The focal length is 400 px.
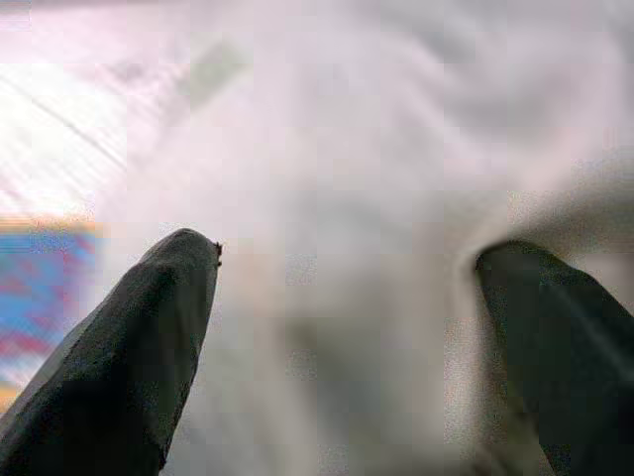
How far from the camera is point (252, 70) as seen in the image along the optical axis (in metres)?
0.170

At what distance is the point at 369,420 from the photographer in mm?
115

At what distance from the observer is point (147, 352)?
2.50 inches

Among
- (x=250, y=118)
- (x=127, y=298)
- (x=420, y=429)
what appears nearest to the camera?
(x=127, y=298)

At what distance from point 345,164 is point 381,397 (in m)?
0.068

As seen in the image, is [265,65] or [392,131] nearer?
[392,131]

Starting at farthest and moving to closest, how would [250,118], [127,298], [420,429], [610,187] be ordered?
[250,118]
[420,429]
[610,187]
[127,298]

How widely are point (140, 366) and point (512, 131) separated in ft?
0.322

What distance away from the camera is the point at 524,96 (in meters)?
0.104

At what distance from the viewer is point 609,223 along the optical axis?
9.0cm

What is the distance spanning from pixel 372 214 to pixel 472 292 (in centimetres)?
3.3

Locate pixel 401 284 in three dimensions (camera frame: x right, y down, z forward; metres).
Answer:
(0.022, 0.013, 0.108)

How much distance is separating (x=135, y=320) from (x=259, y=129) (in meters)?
0.098

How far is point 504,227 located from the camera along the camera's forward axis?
98 millimetres

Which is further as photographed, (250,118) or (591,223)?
(250,118)

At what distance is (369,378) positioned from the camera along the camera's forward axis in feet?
0.371

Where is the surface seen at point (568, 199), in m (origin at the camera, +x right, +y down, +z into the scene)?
(0.057, -0.008, 0.092)

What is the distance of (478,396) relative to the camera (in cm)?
10.4

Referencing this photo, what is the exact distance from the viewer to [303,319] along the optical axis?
11.9 cm

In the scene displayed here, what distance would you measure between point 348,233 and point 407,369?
4.0cm

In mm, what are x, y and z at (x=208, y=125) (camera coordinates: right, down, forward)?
(-44, -44, 164)

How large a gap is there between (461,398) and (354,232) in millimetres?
51

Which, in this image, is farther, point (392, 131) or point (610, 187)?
point (392, 131)
